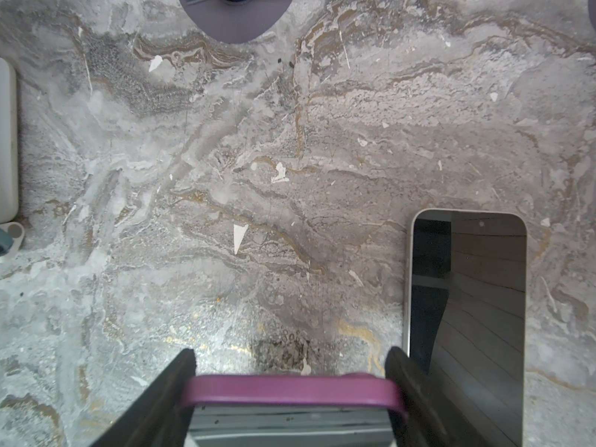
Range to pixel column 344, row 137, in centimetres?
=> ~17.3 centimetres
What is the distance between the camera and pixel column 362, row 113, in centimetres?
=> ~17.4 centimetres
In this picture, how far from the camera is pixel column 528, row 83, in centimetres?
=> ~17.6 centimetres
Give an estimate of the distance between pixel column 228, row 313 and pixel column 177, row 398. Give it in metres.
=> ~0.092 metres
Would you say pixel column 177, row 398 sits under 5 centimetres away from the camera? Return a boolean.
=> false
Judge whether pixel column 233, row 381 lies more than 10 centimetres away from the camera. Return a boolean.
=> false
